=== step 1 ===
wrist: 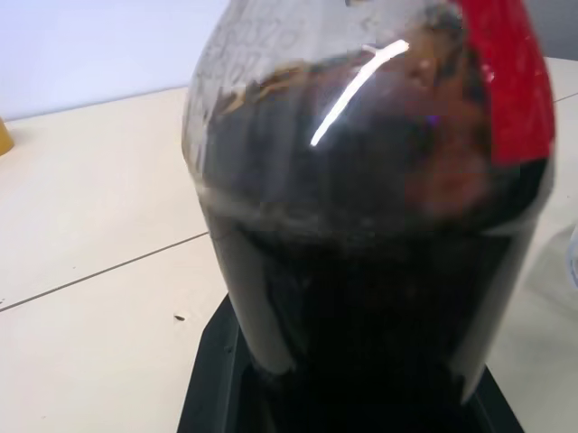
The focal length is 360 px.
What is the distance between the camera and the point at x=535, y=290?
Approximately 19.4 cm.
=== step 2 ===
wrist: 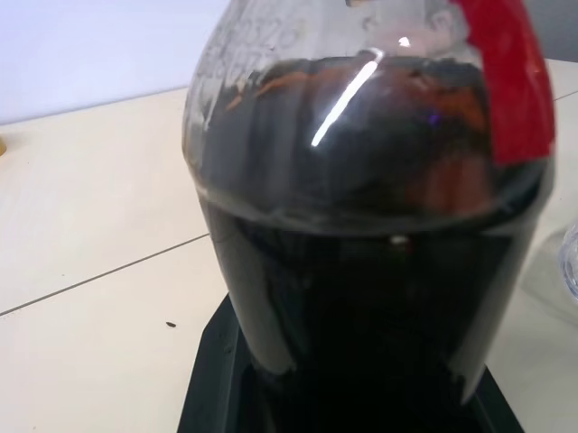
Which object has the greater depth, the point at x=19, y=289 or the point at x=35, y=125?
The point at x=35, y=125.
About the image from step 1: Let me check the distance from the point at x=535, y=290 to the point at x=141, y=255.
Approximately 23.3 cm.
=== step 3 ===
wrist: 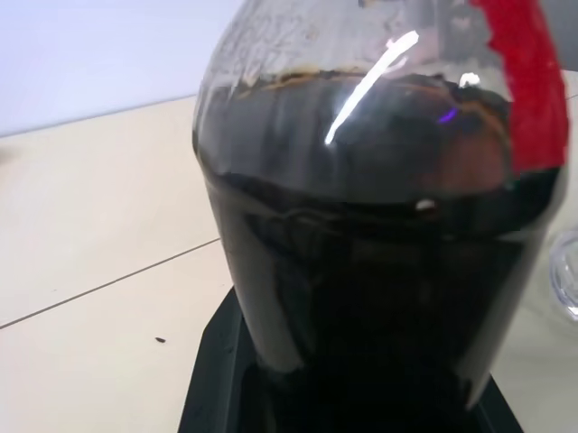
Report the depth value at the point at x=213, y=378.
Approximately 6.1 cm.
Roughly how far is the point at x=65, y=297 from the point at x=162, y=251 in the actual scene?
Approximately 6.3 cm.
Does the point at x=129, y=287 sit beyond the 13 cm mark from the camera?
Yes.
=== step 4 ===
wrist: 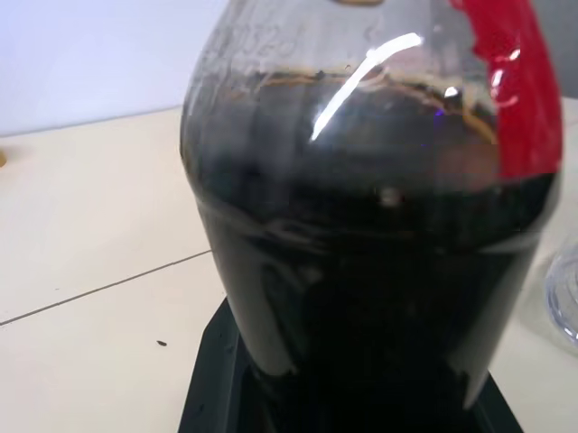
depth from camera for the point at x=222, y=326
Approximately 6.9 cm.
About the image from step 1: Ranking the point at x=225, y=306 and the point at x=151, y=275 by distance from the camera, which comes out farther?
The point at x=151, y=275.
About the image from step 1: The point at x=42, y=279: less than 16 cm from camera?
No.
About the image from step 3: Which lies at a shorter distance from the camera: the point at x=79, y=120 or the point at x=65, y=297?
The point at x=65, y=297.
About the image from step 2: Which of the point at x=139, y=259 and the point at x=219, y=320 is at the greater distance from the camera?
The point at x=139, y=259.
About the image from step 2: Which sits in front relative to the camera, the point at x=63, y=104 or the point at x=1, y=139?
The point at x=1, y=139.
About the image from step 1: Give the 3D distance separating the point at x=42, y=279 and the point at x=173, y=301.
Approximately 8.4 cm.
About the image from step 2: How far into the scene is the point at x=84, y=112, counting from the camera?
Approximately 48.5 cm.
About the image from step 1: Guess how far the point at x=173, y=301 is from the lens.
Approximately 19.7 cm.
